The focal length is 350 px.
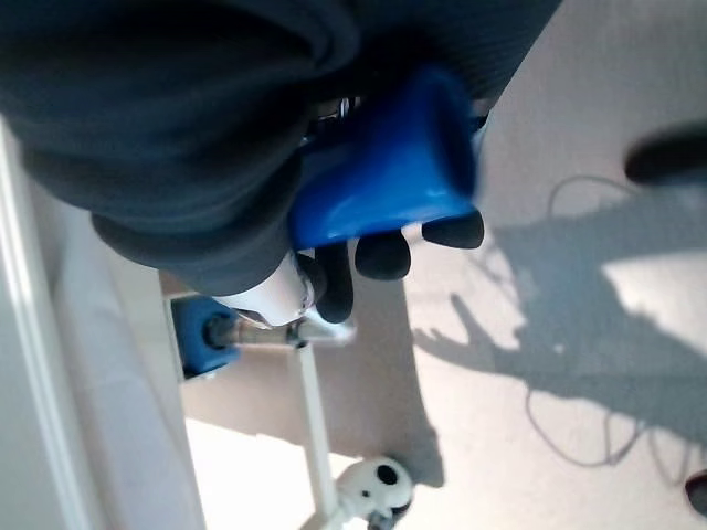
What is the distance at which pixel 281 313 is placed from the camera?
119mm

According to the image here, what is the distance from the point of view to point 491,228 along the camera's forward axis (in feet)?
1.918

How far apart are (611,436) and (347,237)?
2.019 ft

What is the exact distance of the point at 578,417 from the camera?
537 millimetres

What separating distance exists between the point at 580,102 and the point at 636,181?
0.136 m

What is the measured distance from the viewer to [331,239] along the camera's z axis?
104 millimetres

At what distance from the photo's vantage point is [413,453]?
0.727 m

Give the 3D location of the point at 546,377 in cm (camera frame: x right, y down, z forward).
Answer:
(33.1, 15.2, 55.8)

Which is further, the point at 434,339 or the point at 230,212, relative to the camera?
the point at 434,339

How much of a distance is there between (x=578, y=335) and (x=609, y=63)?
14.91 inches

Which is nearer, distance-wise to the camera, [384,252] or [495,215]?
[384,252]

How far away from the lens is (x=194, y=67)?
48mm

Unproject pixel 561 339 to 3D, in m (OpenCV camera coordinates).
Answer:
(0.344, 0.089, 0.540)

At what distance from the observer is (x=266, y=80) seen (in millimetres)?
53

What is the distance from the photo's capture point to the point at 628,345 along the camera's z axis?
49.0 centimetres

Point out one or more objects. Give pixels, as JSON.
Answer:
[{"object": "blue grip", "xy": [387, 176]}, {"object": "white caster wheel", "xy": [376, 485]}]

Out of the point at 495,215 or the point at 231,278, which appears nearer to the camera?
the point at 231,278

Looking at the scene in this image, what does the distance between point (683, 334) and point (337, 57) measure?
1.987 feet
